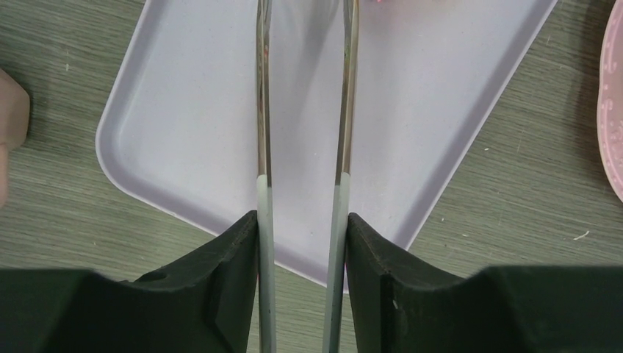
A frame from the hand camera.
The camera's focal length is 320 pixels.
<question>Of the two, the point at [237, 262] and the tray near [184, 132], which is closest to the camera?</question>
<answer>The point at [237, 262].</answer>
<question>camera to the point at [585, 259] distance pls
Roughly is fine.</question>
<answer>24 centimeters.</answer>
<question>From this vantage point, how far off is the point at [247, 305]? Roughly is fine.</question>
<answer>11 centimeters.</answer>
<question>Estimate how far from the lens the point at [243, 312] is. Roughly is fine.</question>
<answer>11 centimeters.</answer>
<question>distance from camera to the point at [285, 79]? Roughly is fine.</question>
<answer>21 centimeters.</answer>
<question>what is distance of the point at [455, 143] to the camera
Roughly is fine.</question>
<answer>22 centimeters.</answer>
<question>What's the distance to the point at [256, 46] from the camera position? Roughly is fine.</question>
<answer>20 centimeters.</answer>
